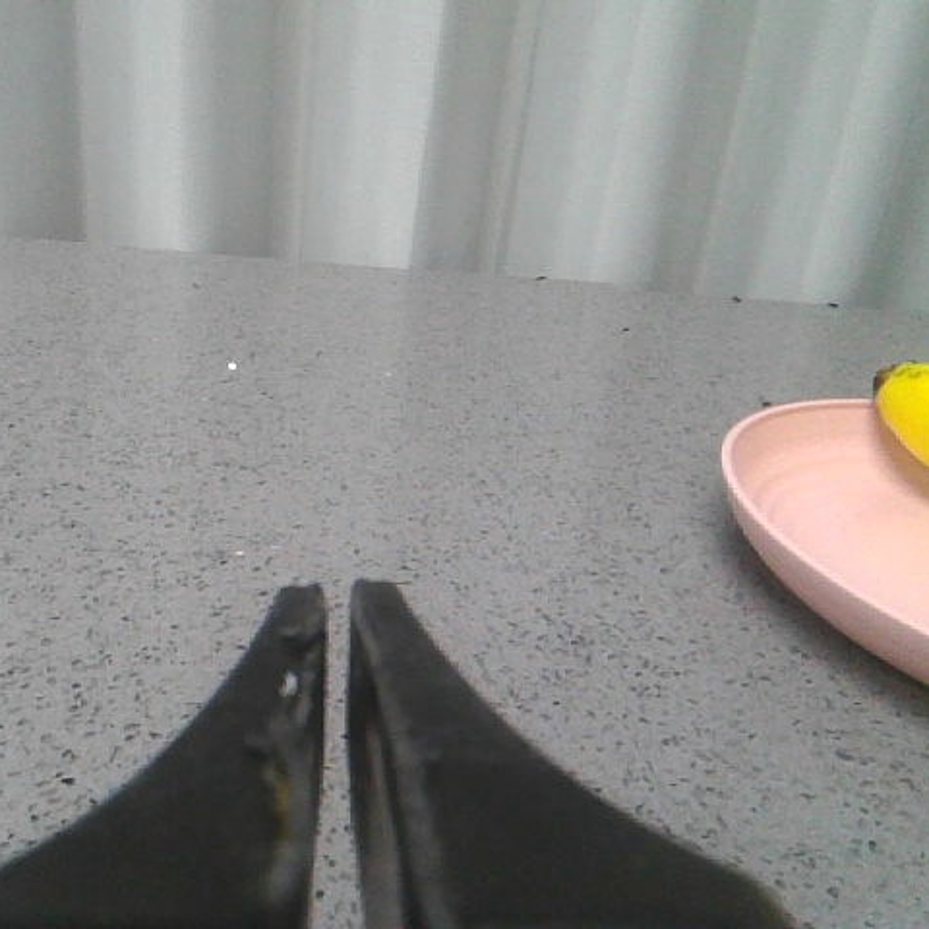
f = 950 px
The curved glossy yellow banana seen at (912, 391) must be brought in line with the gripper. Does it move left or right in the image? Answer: left
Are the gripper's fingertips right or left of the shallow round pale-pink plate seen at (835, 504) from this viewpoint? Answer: left
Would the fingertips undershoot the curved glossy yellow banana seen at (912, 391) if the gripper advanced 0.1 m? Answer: yes
